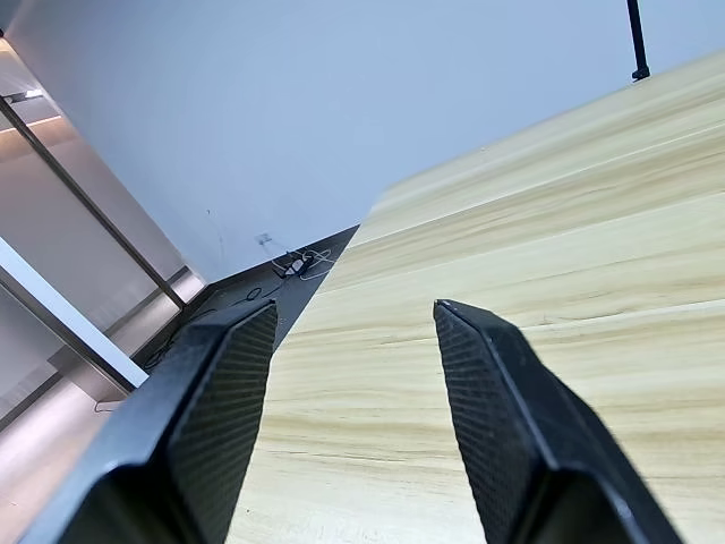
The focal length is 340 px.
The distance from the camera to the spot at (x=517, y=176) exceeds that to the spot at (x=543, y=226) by 145 millimetres.
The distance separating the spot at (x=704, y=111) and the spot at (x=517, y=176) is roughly 220 millimetres.
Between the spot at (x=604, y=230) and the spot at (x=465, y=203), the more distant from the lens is the spot at (x=465, y=203).
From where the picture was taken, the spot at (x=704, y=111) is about 408 millimetres away.
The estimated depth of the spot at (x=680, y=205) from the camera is 305 millimetres.
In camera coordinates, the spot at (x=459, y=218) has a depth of 517 millimetres.
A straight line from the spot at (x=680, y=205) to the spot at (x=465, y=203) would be 282 millimetres long.
